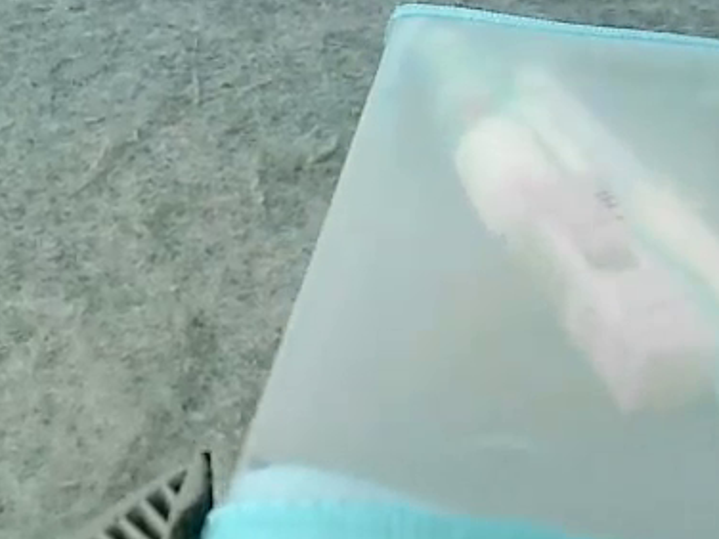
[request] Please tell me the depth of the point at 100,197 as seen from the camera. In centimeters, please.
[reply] 23.7 centimeters
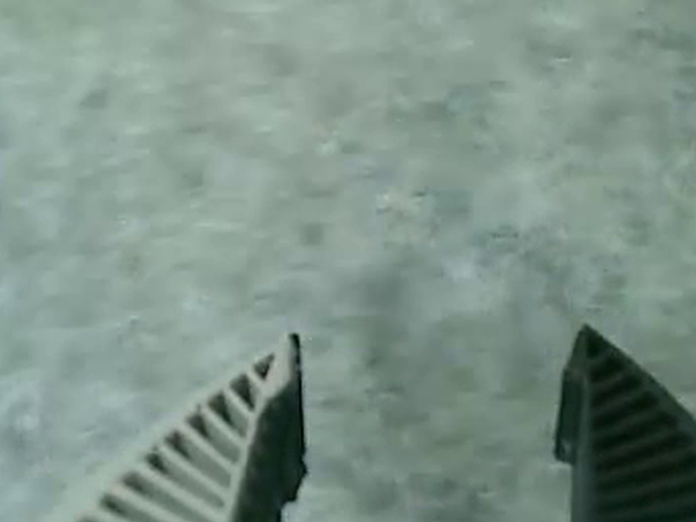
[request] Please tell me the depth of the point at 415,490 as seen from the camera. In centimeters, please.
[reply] 14.3 centimeters
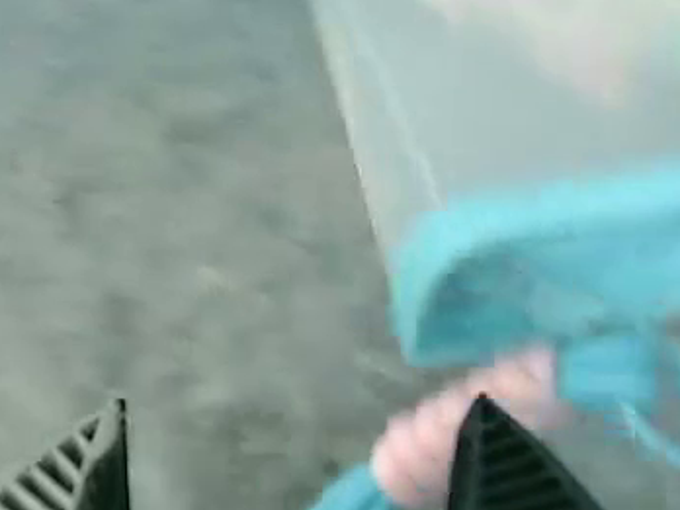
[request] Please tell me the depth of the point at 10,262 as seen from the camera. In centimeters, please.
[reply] 21.9 centimeters
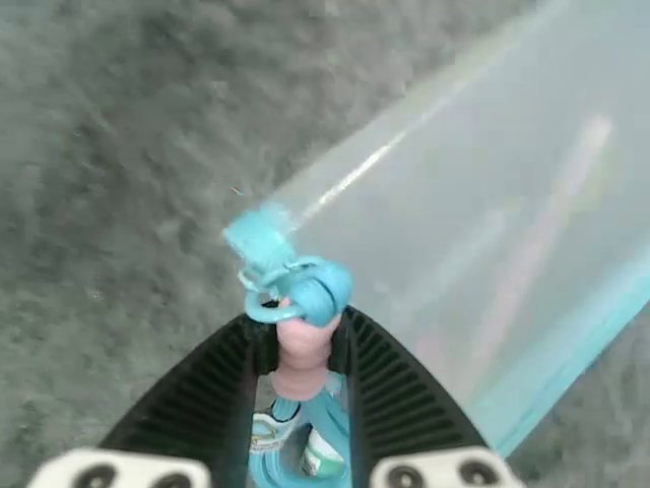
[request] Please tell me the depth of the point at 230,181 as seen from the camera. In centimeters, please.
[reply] 18.5 centimeters
